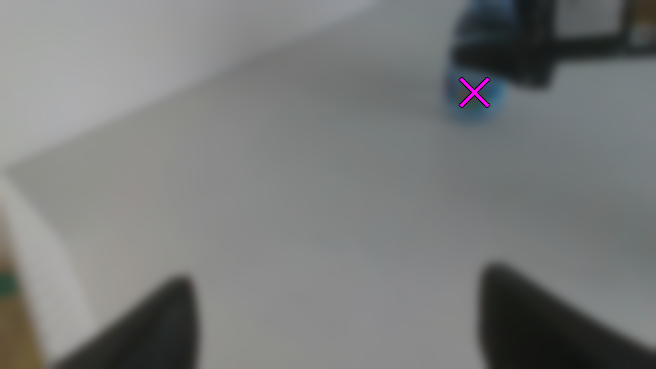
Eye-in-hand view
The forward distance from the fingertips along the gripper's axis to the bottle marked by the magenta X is 37.8 cm.
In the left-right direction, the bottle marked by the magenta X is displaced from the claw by 14.7 cm right.
